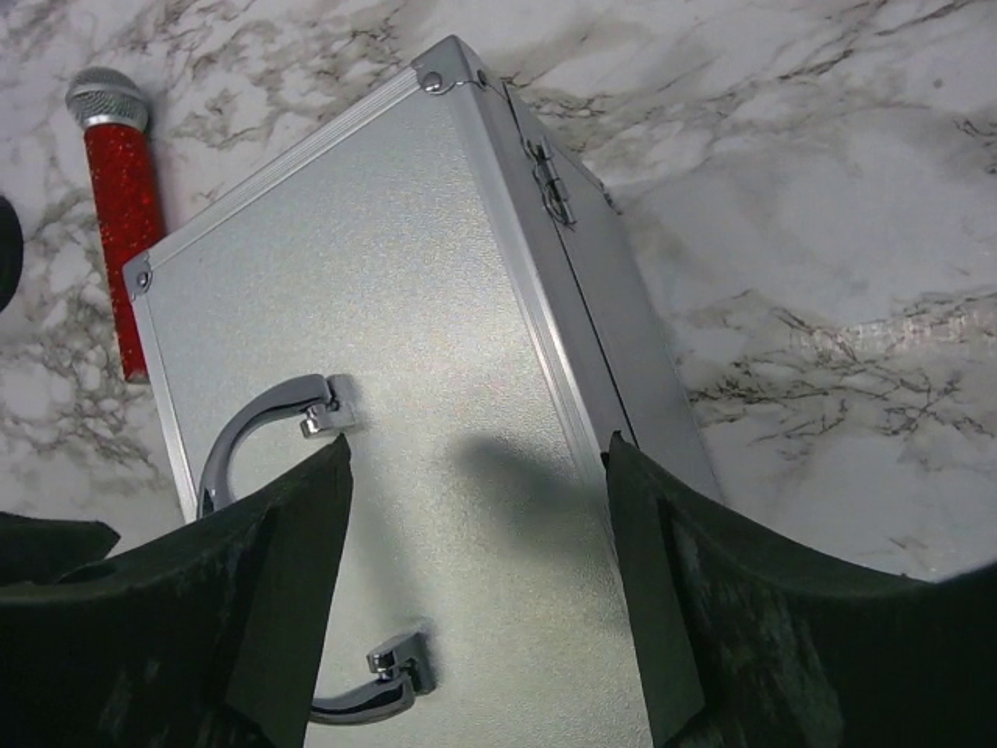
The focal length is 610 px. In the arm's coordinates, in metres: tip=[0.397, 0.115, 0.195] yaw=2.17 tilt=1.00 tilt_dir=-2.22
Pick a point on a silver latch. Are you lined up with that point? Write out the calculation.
Silver latch: pixel (552, 186)
Where the gripper would land if it went straight down: (509, 453)
Offset right in the image ~ 0.002 m
Offset up in the image ~ 0.082 m
Image right, in the arm's axes = (cos(yaw), sin(yaw)) = (cos(2.17), sin(2.17)) = (-0.564, 0.826)
Image up, in the arm's axes = (-sin(yaw), cos(yaw)) = (-0.826, -0.564)
Move = offset right * image right + offset up * image up = 0.002 * (-0.564, 0.826) + 0.082 * (-0.826, -0.564) = (-0.069, -0.045) m
New position = tip + move = (0.397, 0.115) + (-0.069, -0.045) = (0.328, 0.070) m
Distance to move = sqrt((-0.069)**2 + (-0.045)**2) = 0.082 m
Lined up (within 0.02 m)? 0.082 >= 0.02, so no
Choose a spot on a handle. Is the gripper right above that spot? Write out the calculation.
Handle: pixel (399, 663)
Where the gripper would land if it went straight down: (509, 453)
Offset right in the image ~ -0.031 m
Offset up in the image ~ -0.060 m
Image right, in the arm's axes = (cos(yaw), sin(yaw)) = (cos(2.17), sin(2.17)) = (-0.564, 0.826)
Image up, in the arm's axes = (-sin(yaw), cos(yaw)) = (-0.826, -0.564)
Move = offset right * image right + offset up * image up = -0.031 * (-0.564, 0.826) + (-0.060) * (-0.826, -0.564) = (0.067, 0.008) m
New position = tip + move = (0.397, 0.115) + (0.067, 0.008) = (0.464, 0.123) m
Distance to move = sqrt(0.067**2 + 0.008**2) = 0.067 m
Lined up (within 0.02 m)? 0.067 >= 0.02, so no
